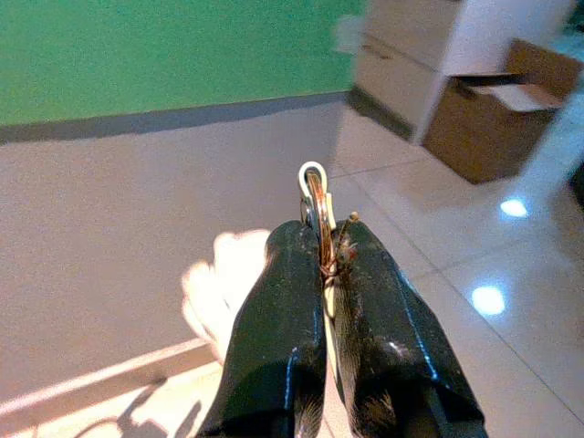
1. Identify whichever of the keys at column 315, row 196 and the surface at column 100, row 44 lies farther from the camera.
surface at column 100, row 44
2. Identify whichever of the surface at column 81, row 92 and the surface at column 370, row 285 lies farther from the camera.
surface at column 81, row 92
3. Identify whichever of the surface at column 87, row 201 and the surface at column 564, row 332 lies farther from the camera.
surface at column 564, row 332
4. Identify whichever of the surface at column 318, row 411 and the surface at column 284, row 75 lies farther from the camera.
surface at column 284, row 75
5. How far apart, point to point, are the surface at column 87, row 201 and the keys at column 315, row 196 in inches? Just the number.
18.0
